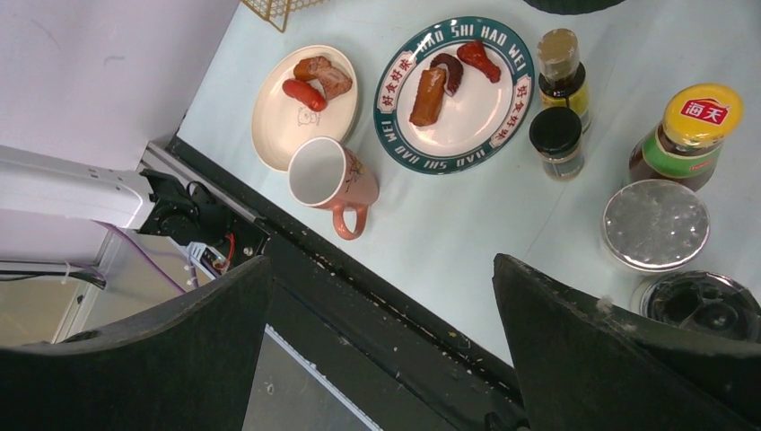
If the arm adds an item to the right end of the row formed by the yellow cap at (704, 109) and the mug, which one does it go next to, the yellow cap at (704, 109) or the mug?
the yellow cap

If the camera image is displayed rotated a half-turn, which side, right or left, would the dark-lidded jar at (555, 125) be on relative to the yellow cap at (704, 109)?
right

Suppose you stand behind the camera facing the same way. Which shoulder, right or left, is the dark-lidded jar farther from?
left

Starting at the camera, which would the arm touch after the shorter straight move, the mug or the yellow cap at (704, 109)?
the yellow cap

If depth is the z coordinate along the optical axis, pointing away from the lens, is the depth of the mug lower than that of the yellow cap at (704, 109)?
no

